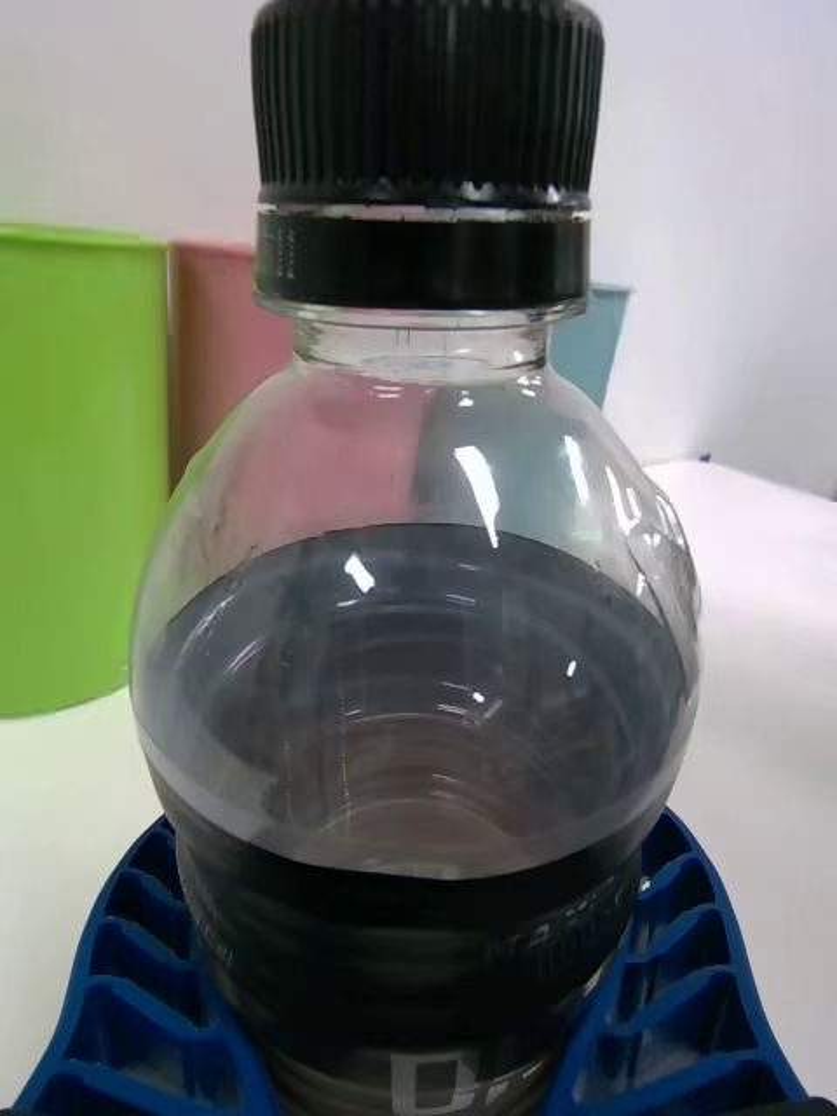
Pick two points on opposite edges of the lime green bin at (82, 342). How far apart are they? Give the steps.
Real size ≈ 22.3 cm
Opposite edges: (83, 231), (83, 700)
Size in the image = 700 - 231 = 469 px
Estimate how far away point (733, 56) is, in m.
0.675
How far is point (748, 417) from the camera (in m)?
1.009
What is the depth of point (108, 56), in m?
0.385
